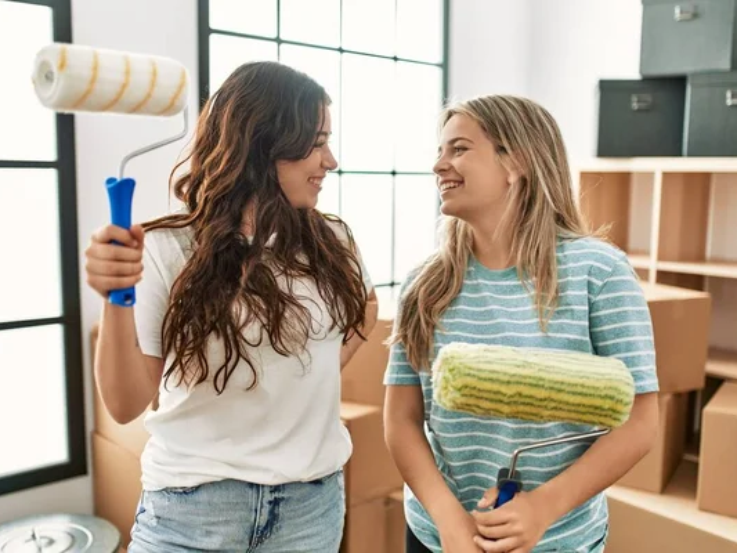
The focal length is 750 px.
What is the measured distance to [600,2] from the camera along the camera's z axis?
316 centimetres

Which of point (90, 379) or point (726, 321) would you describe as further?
point (726, 321)

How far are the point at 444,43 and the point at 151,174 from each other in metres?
1.54

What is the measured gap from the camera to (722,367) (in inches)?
97.9

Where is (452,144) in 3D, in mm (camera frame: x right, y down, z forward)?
(132, -206, 1166)

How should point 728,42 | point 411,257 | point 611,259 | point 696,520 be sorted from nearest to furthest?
point 611,259, point 696,520, point 728,42, point 411,257

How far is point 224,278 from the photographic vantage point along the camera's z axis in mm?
1094

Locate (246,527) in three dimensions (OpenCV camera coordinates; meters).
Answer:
(-0.18, 0.37, 1.10)

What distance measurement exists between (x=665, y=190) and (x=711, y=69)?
426mm

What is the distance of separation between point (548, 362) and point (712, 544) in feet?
4.59

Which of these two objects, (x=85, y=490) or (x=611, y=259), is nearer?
(x=611, y=259)

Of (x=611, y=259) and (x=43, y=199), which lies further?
(x=43, y=199)

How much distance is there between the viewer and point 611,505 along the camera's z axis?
7.21 ft

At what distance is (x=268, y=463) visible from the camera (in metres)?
1.09

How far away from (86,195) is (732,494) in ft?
6.68

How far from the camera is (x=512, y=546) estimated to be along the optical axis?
0.99m

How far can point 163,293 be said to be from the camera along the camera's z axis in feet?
3.50

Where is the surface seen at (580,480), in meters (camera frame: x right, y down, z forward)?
(0.30, 0.29, 1.06)

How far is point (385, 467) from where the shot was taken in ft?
7.14

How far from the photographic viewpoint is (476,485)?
3.76 feet

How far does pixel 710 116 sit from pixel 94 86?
222 centimetres

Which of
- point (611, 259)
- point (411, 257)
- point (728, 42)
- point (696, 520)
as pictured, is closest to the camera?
point (611, 259)

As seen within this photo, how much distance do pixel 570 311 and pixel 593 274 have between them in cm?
7
